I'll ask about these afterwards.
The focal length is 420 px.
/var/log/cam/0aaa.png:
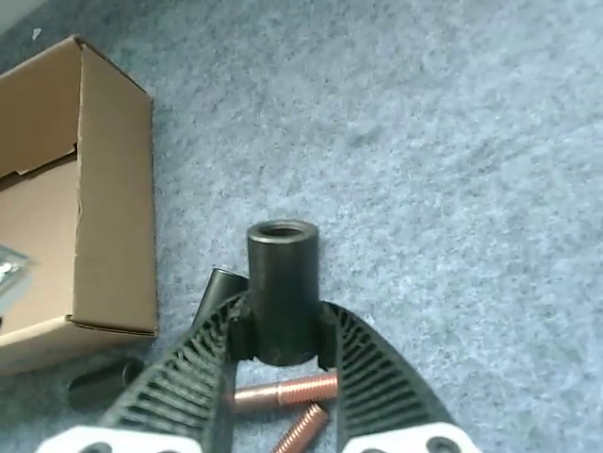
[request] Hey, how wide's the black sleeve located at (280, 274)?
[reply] Around 0.7 inches.
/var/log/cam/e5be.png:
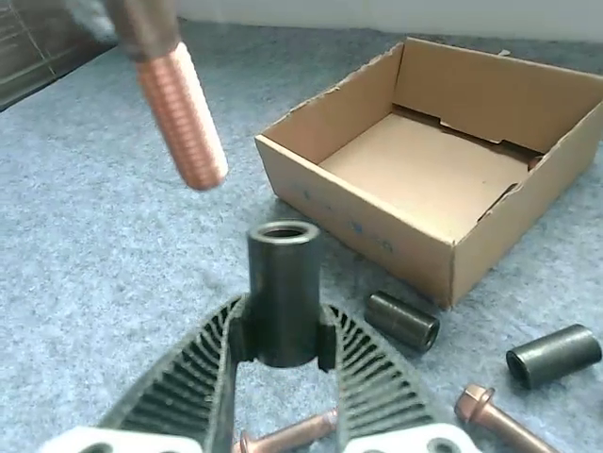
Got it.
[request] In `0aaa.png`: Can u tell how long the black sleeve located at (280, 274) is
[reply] Around 1.5 inches.
